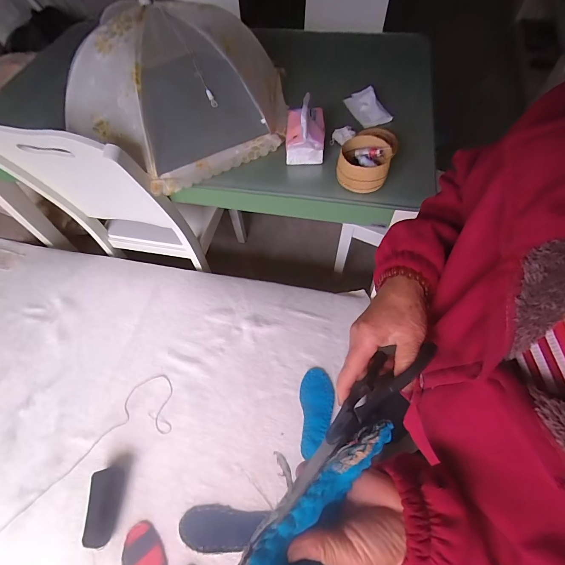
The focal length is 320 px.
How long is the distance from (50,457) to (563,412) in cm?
102.7

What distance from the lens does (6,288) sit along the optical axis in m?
1.09

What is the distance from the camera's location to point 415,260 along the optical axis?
1.089 ft

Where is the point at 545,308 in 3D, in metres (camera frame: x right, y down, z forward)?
(0.166, 0.016, 0.200)

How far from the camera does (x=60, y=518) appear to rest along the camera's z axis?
725 millimetres

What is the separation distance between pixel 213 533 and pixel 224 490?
3.20 inches

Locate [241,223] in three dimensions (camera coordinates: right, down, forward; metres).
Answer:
(-0.205, -0.292, 1.572)

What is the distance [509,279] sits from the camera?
8.49 inches

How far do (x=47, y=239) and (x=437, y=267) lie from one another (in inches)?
55.64

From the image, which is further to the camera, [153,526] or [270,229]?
[270,229]

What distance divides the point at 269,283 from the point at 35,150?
682 mm

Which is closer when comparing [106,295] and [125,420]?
[125,420]

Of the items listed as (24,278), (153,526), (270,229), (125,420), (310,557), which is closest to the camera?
(310,557)

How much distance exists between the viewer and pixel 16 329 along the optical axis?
1.00m

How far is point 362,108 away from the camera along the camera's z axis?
0.89m

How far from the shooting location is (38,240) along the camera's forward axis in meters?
1.29

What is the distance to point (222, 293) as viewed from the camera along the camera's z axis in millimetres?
1032

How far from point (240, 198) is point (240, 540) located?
77.5 cm

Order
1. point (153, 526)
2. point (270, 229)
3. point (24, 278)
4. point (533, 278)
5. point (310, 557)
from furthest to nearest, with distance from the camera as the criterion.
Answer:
point (270, 229) > point (24, 278) > point (153, 526) > point (310, 557) > point (533, 278)

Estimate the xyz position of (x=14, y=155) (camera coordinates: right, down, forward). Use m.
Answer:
(-0.628, -0.299, 0.745)

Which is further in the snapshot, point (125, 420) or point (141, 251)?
point (141, 251)

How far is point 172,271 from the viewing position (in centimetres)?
112.1

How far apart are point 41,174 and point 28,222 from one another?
0.43m
